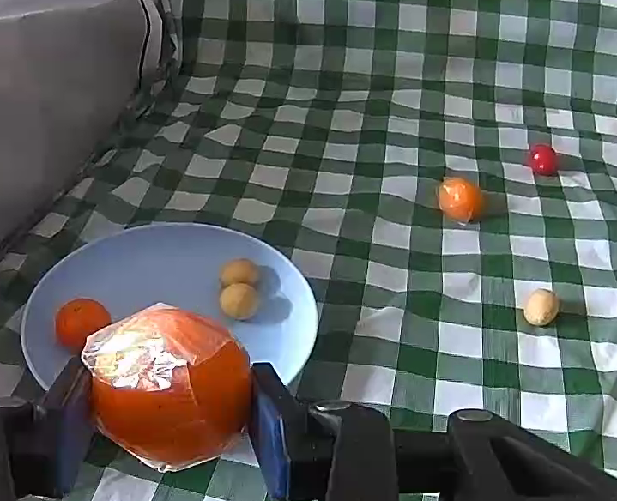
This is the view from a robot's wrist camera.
> I'd like to know how much farther the spot at (53, 224) is than the spot at (39, 375) from where the camera is. [centimeters]
About 14.2cm
> Range to the spot at (51, 479)? [centimeters]
About 8.8cm
> What depth would a depth sensor at the camera report for the spot at (378, 149)? [centimeters]
About 61.8cm
> Between the spot at (166, 77) and the spot at (17, 189), which is at greater depth?
The spot at (166, 77)
> How far apart, point to point, are the spot at (51, 479) and the spot at (53, 224)? [centimeters]
About 45.1cm
